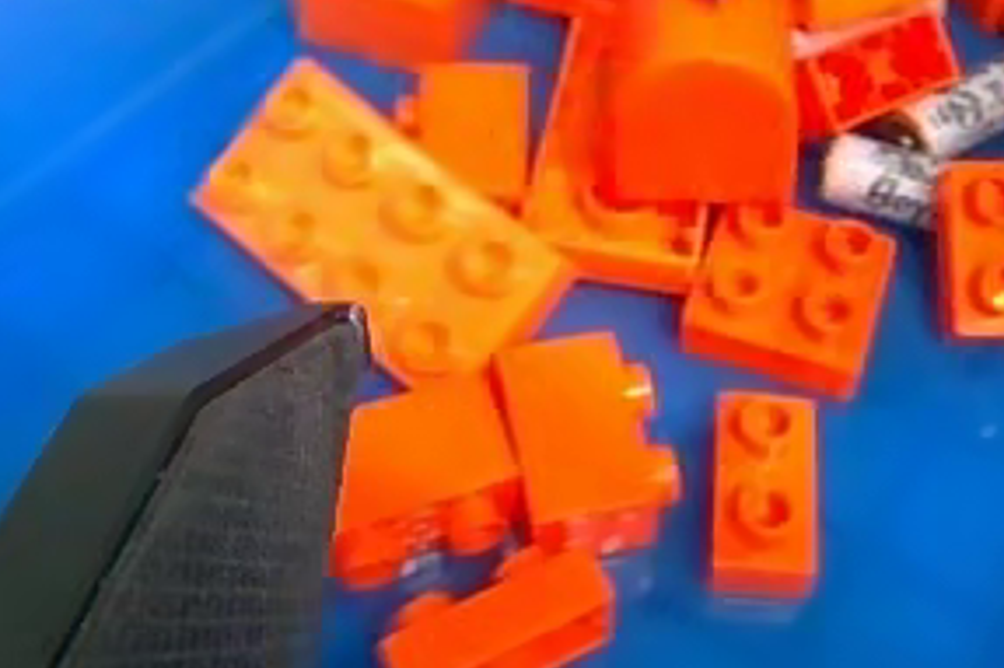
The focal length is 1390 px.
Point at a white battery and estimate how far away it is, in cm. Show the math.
Position in the image: (872, 180)
Endpoints: (822, 166), (931, 191)
Size in the image = √((931 - 822)² + (191 - 166)²) = 112 px
Actual size ≈ 2.0 cm
Depth = focal length · actual size / size in the image = 1390 · 2.0 / 112 = 24.8 cm
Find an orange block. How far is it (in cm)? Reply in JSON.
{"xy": [337, 204], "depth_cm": 21.8}
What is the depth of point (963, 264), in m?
0.229
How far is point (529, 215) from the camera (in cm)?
22.5
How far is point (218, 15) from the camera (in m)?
0.252
